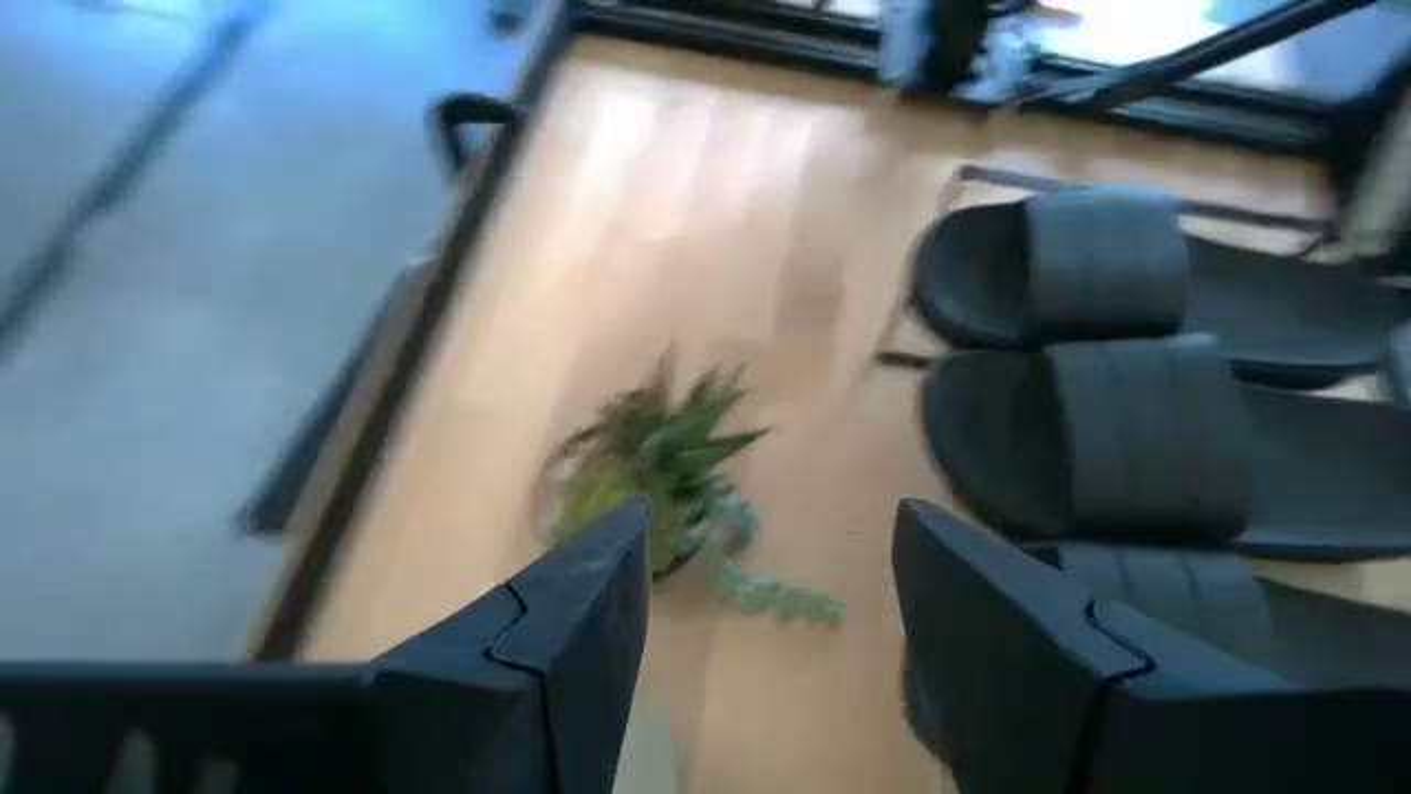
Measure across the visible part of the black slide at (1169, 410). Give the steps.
Real size ≈ 8.7 cm
Endpoints: (1160, 543), (1175, 338)
Size in pixels = √((1175 − 1160)² + (543 − 338)²) = 206 px
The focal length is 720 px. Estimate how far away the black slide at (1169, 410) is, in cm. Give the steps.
Distance = focal length × real size / size in pixels = 720 × 8.7 / 206 = 30.4 cm
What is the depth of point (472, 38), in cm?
201.6
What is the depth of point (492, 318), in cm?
53.9
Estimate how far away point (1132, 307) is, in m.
0.32
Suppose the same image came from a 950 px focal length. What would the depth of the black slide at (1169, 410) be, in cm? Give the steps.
Distance = focal length × real size / size in pixels = 950 × 8.7 / 206 = 40.1 cm
